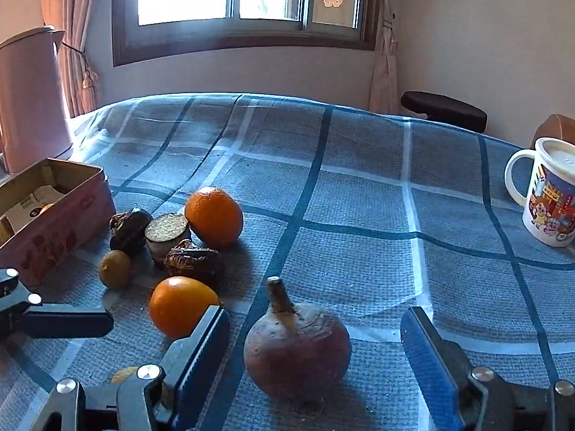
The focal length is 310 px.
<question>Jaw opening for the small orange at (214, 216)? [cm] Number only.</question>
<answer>3.7</answer>
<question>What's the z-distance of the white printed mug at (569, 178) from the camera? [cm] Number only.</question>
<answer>21.6</answer>
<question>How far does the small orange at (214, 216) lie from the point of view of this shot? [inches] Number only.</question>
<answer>8.3</answer>
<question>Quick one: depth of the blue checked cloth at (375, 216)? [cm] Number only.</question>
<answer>27.8</answer>
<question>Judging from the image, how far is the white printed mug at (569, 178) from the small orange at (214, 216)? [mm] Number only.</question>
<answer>319</answer>
